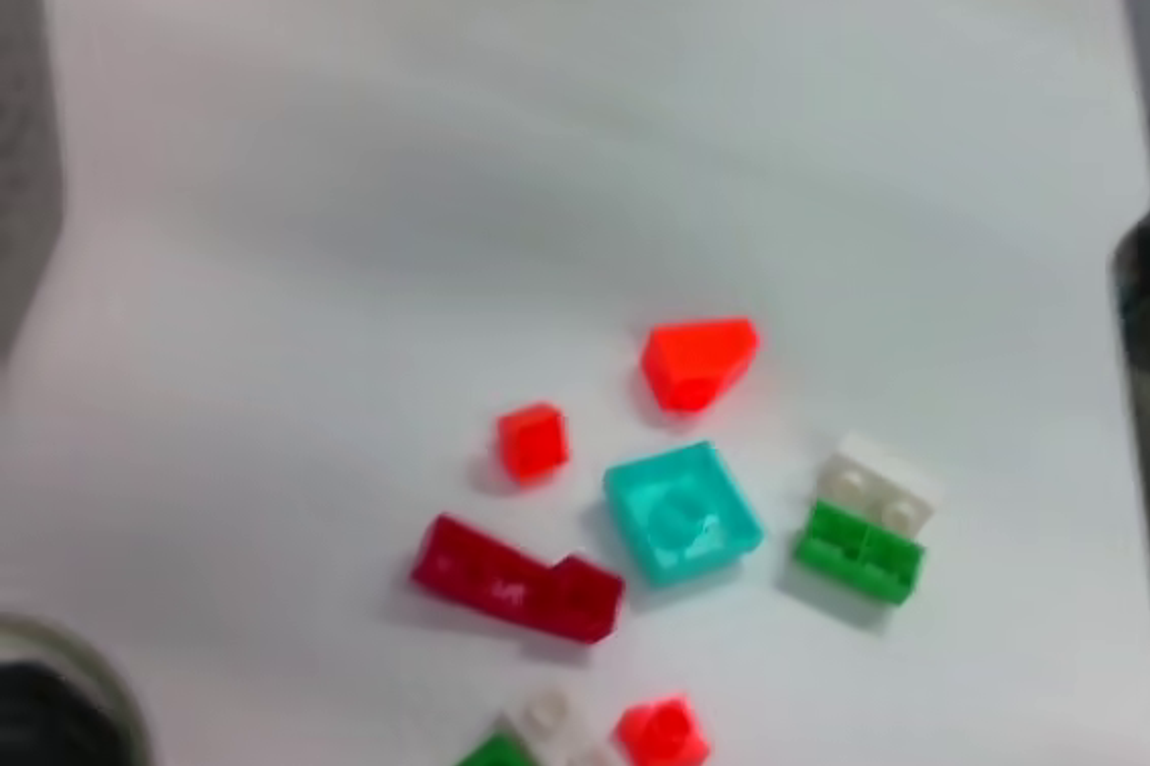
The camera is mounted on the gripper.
(1) Looking at the picture, what's the actual width of the teal square at pixel (683,517), in centimeters?
Solution: Approximately 3.3 centimeters
